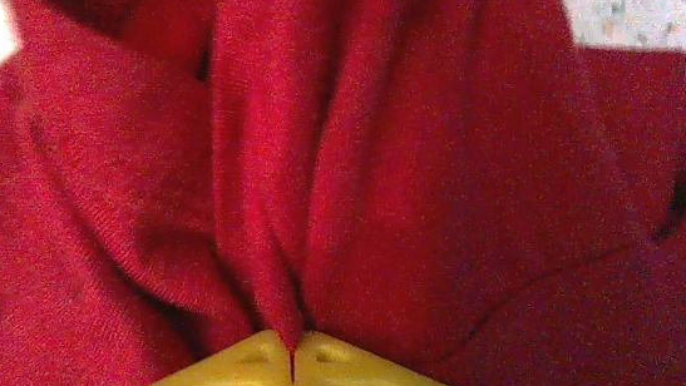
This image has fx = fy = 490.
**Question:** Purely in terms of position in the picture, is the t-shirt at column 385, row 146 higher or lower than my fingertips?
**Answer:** higher

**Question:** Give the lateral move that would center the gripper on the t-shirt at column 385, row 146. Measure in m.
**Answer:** 0.018 meters to the right

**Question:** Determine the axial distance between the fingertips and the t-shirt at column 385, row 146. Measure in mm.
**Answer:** 22 millimeters

